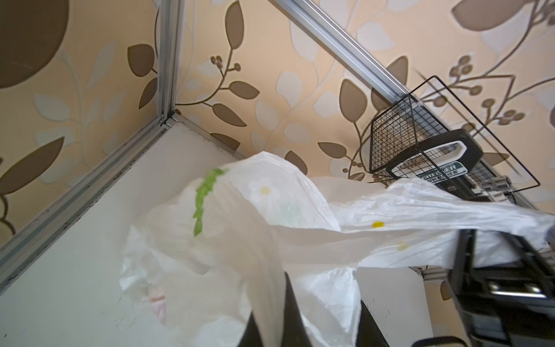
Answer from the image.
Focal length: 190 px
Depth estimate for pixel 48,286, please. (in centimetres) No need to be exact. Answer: It's about 33 cm away.
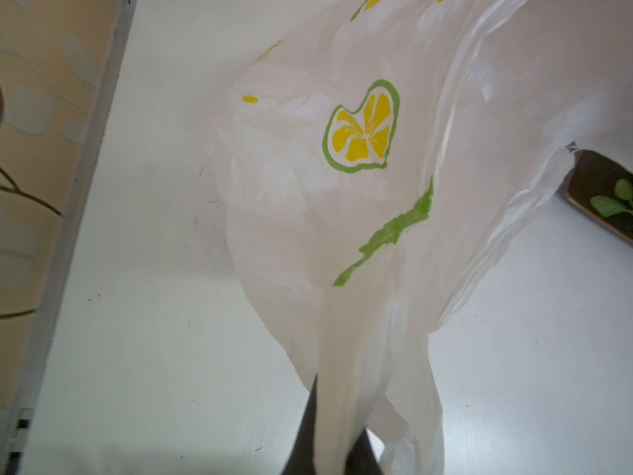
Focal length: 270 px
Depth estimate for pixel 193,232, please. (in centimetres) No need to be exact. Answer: It's about 35 cm away.
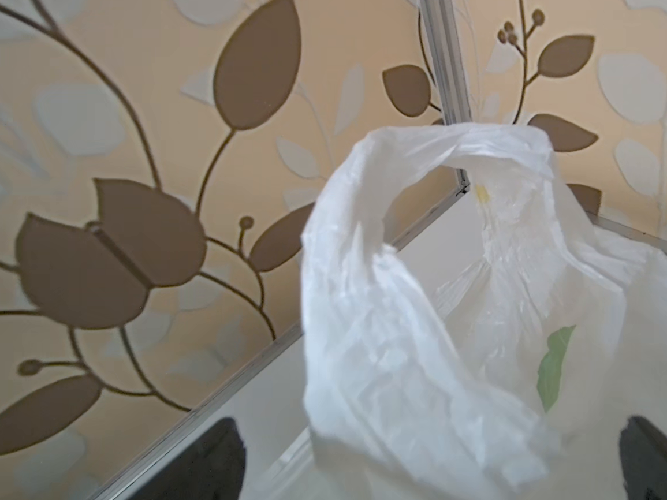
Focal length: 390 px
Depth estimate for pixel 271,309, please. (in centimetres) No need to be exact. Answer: It's about 59 cm away.
